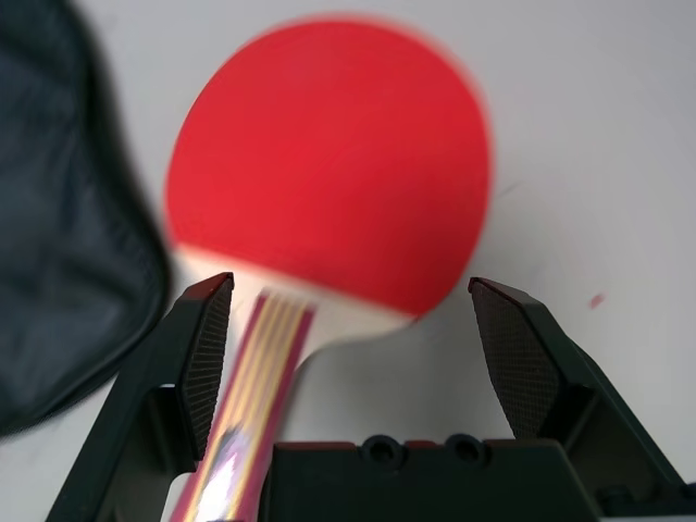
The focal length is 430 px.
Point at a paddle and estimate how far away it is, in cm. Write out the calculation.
Location: (326, 164)
Edge pixels: (172, 154), (486, 206)
Size in pixels = √((486 - 172)² + (206 - 154)²) = 318 px
Actual size ≈ 16.8 cm
Depth = focal length × actual size / size in pixels = 430 × 16.8 / 318 = 22.7 cm
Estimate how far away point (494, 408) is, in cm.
20.2
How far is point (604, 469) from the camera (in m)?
0.08
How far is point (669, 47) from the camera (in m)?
0.23
